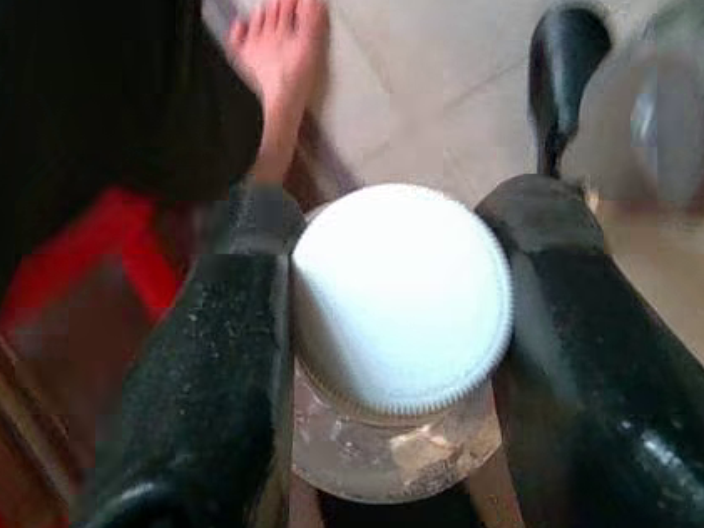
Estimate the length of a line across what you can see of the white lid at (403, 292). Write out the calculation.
Physical size: about 2.7 cm
Edge pixels: (403, 186), (403, 415)
Size in the image = 415 - 186 = 229 px
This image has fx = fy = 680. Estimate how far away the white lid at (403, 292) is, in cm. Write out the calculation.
Depth = focal length * physical size / size in the image = 680 * 2.7 / 229 = 8.0 cm
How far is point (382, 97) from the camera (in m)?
0.65
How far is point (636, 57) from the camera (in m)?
0.29
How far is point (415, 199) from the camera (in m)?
0.08
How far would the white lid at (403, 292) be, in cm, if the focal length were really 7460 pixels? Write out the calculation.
Depth = focal length * physical size / size in the image = 7460 * 2.7 / 229 = 88.0 cm
